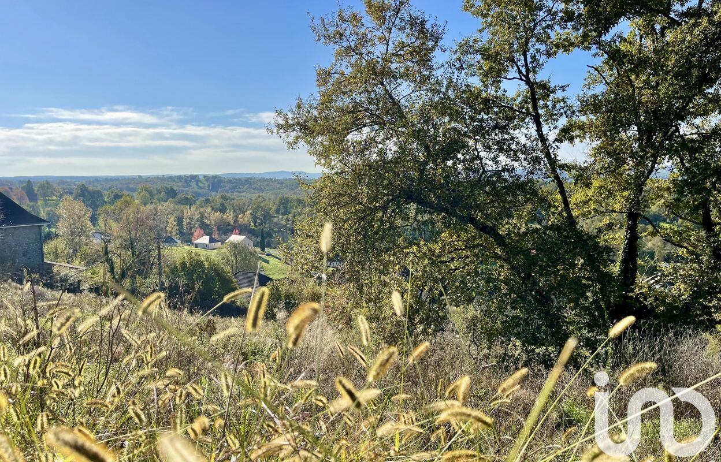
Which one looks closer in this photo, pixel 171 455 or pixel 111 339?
pixel 171 455

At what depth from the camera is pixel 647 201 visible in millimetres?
10867

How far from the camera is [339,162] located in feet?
34.3

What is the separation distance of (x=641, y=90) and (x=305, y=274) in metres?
8.20

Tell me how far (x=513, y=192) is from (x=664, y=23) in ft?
15.9

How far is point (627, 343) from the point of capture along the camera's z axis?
23.6 ft

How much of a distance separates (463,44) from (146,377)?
10.1 meters

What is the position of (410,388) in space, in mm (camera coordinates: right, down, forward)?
(338, 1066, 3070)

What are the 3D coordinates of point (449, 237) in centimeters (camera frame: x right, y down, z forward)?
(218, 16, 1109)

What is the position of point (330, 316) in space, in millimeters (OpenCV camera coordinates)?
(-727, 2081, 11078)

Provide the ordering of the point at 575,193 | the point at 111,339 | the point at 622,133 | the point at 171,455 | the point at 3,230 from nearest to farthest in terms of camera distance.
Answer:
1. the point at 171,455
2. the point at 111,339
3. the point at 622,133
4. the point at 575,193
5. the point at 3,230

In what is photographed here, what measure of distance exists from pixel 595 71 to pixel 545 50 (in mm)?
1816

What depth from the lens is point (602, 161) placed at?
10547 millimetres

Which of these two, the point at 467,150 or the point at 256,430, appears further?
the point at 467,150

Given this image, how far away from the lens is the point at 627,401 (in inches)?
148

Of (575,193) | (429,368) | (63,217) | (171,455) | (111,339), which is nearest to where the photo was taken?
(171,455)

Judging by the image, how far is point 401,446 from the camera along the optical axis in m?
1.56

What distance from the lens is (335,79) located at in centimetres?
1065

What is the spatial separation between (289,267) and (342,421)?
1048cm

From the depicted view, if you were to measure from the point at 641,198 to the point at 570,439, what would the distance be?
997 cm

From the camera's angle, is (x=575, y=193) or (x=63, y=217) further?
(x=63, y=217)

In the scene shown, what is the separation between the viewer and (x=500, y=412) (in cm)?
293

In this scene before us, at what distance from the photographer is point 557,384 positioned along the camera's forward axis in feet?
14.3
